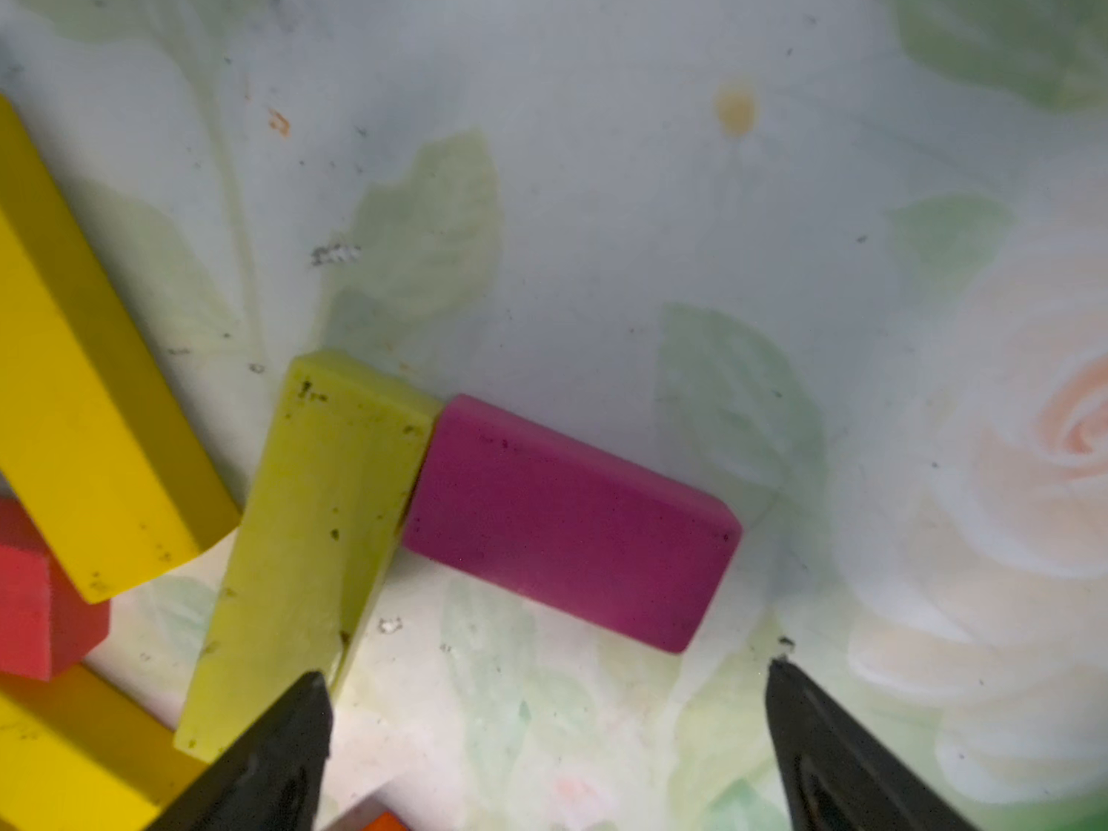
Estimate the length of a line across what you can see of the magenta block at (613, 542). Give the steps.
Real span ~ 6.0 cm
Edges: (422, 466), (719, 585)
Span in the image = sqrt((719 - 422)**2 + (585 - 466)**2) = 320 px
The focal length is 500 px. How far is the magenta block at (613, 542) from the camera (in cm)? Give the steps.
Distance from the camera = focal length * real span / span in the image = 500 * 6.0 / 320 = 9.4 cm
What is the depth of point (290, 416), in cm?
9.3
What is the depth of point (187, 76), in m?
0.095
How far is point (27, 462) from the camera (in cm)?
9.8
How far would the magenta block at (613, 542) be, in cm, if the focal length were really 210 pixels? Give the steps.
Distance from the camera = focal length * real span / span in the image = 210 * 6.0 / 320 = 3.9 cm
